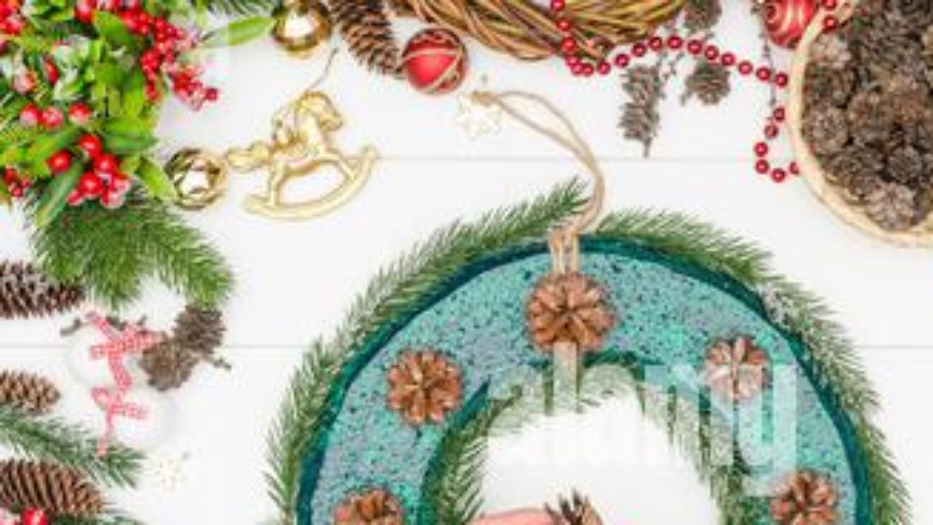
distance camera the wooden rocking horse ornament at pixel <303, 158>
1.36 metres

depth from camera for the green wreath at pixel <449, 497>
1.35 metres

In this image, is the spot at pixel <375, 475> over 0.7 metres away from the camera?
Yes

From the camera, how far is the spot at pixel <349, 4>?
1.35 metres

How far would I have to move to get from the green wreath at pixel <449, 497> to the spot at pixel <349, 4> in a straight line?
0.33 metres

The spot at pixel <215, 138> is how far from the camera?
1.37 metres

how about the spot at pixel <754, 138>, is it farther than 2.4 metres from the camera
No

